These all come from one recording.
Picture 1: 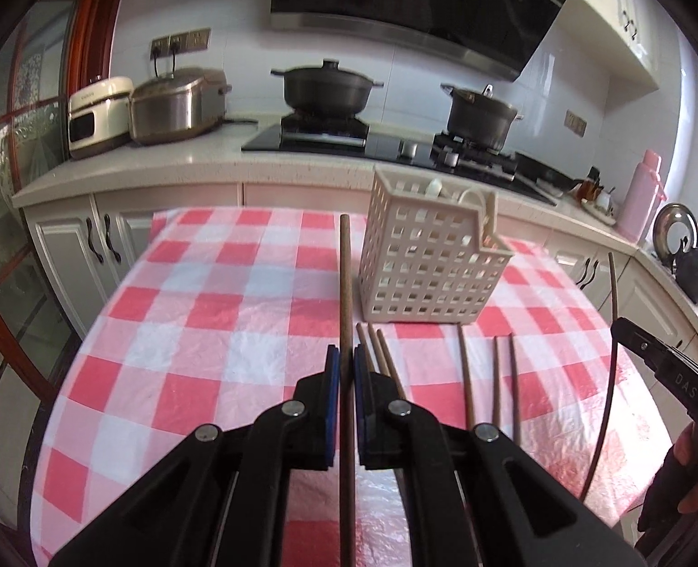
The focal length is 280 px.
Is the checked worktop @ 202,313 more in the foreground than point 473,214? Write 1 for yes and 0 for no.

0

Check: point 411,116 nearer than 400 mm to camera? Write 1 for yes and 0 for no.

0

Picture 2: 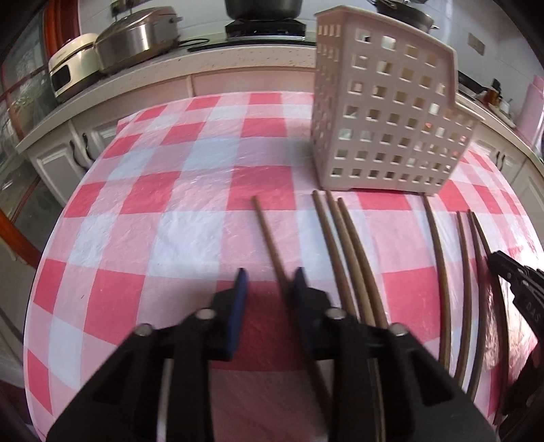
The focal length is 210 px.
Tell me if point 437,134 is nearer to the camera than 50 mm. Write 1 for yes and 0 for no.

0

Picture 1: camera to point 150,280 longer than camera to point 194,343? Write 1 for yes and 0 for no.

1

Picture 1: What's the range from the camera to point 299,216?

Close to 484 mm.

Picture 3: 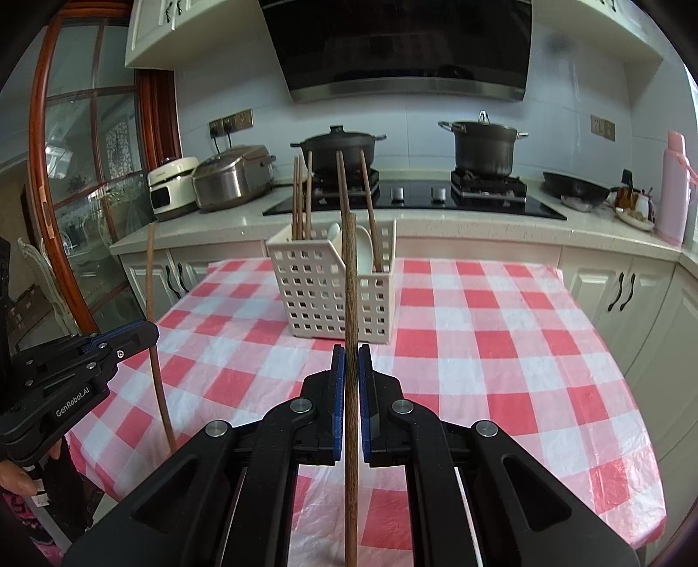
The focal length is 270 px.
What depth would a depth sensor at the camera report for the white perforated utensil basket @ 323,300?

Roughly 335 mm.

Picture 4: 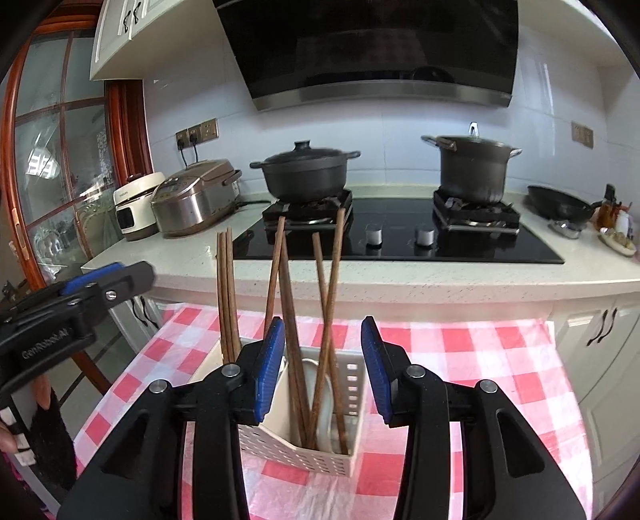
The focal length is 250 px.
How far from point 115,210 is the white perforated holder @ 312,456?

Just about 1586 mm.

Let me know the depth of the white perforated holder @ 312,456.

It's about 162 mm away.

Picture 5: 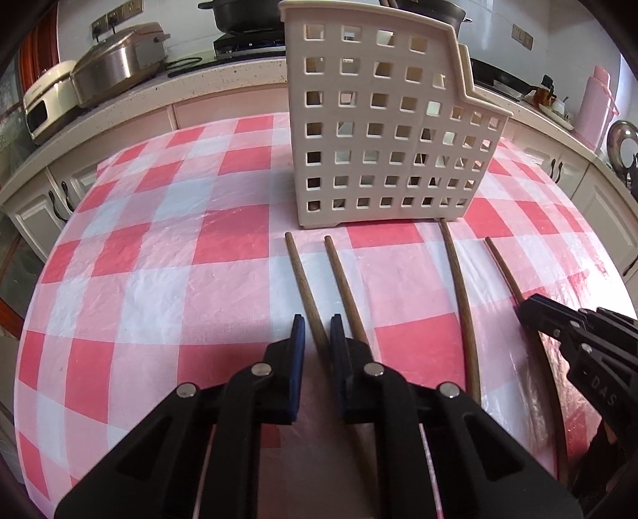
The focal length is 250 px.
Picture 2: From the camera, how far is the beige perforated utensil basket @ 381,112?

Around 113 mm.

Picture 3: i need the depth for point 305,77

I'd estimate 761 mm.

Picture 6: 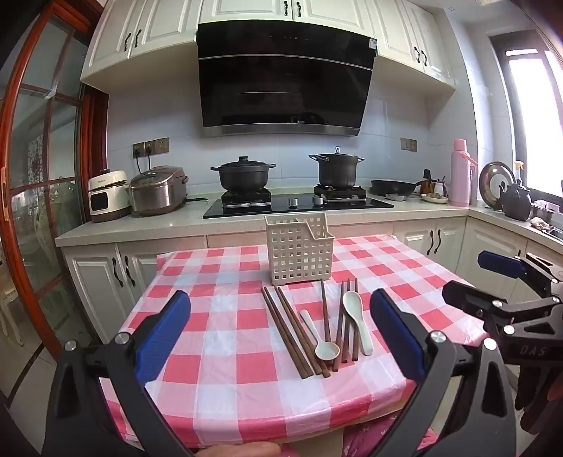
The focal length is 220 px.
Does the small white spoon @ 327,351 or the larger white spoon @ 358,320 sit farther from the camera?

I think the larger white spoon.

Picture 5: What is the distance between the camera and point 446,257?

The camera is 163 mm from point 446,257.

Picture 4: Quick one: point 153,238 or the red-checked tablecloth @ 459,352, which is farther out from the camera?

Point 153,238, by depth.

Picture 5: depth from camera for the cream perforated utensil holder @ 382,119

Its depth is about 113 mm.

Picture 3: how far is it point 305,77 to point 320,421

I get 1081 mm.

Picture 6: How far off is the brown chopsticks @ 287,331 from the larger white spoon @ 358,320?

The distance is about 123 mm.

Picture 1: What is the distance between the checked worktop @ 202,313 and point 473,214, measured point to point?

~286 mm

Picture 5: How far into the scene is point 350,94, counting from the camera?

Close to 103 mm.

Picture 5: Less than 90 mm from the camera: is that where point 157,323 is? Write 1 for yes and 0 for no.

0

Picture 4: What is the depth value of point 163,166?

Approximately 1026 mm.

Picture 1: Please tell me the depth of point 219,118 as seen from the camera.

It's 680 mm away.

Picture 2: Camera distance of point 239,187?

It's about 181 mm away.

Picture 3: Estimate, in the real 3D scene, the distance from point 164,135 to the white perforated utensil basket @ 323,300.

Estimated: 1452 mm.

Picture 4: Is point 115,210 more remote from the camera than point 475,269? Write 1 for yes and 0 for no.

1

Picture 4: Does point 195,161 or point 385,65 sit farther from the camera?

I'd go with point 195,161.

